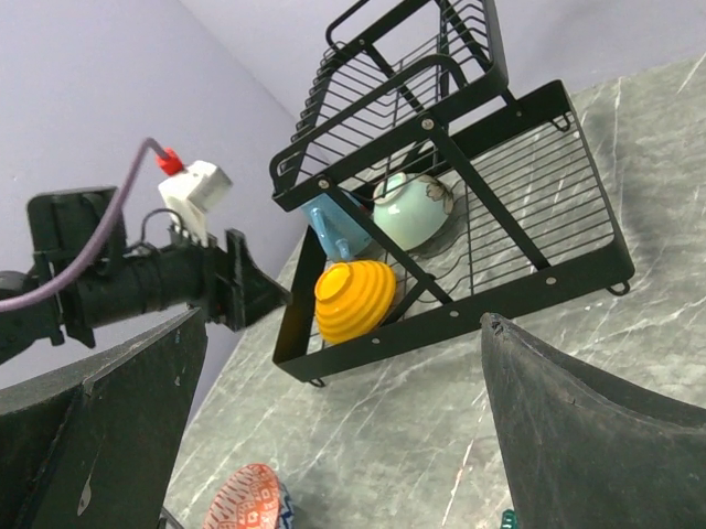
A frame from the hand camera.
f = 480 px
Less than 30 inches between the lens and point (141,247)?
Yes
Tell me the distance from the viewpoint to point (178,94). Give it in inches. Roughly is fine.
It's roughly 33 inches from the lens.
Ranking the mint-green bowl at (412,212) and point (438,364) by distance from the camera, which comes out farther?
The mint-green bowl at (412,212), I'd say.
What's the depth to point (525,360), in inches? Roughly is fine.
Maybe 4 inches.
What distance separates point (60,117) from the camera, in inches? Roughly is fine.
Its depth is about 29 inches.
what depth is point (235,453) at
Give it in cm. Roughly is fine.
65 centimetres, roughly.
